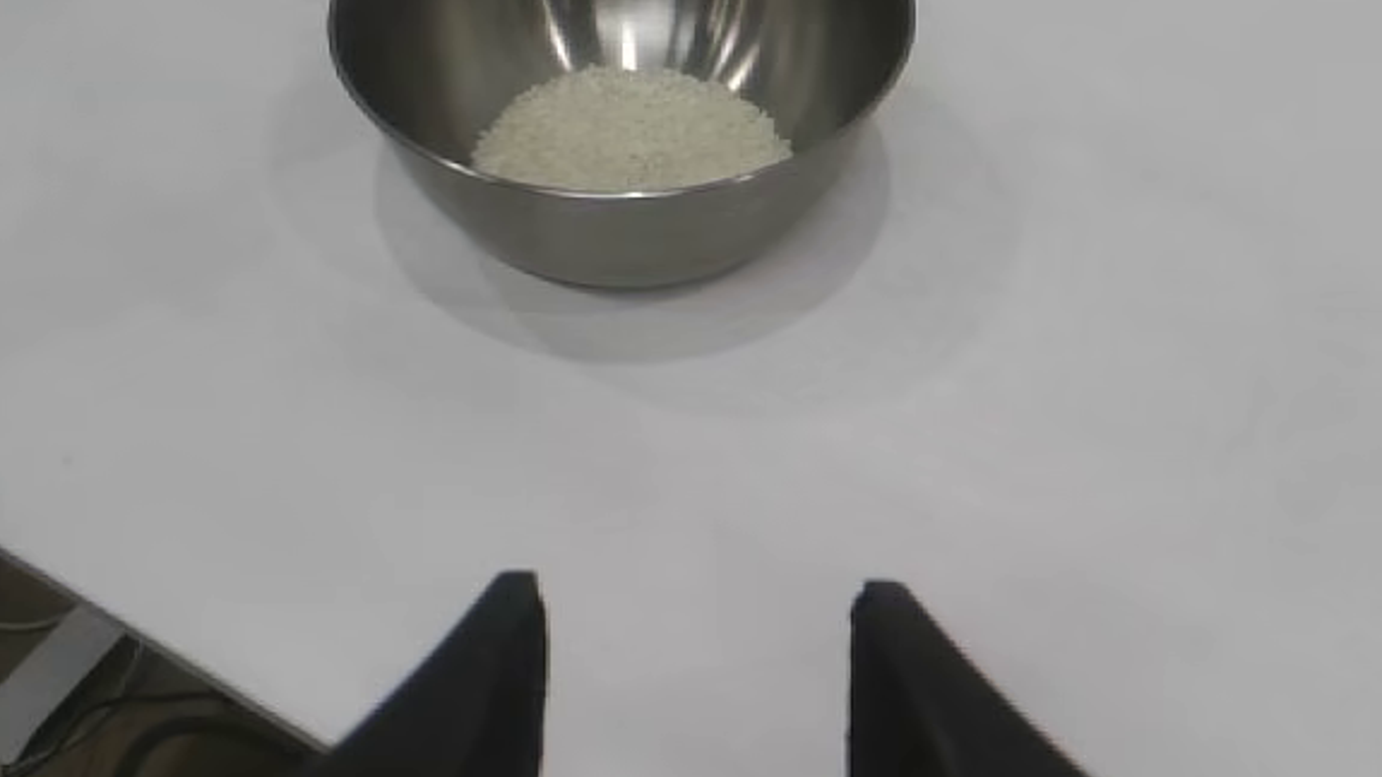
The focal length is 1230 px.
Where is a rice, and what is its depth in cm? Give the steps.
Position in the image: (602, 128)
Opposite edges: (486, 129), (775, 129)
Size in pixels = 775 - 486 = 289 px
Real size ≈ 9.8 cm
Distance = focal length * real size / size in pixels = 1230 * 9.8 / 289 = 41.7 cm
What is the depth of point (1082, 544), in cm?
33.4
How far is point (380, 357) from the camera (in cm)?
36.8
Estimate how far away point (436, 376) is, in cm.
36.4
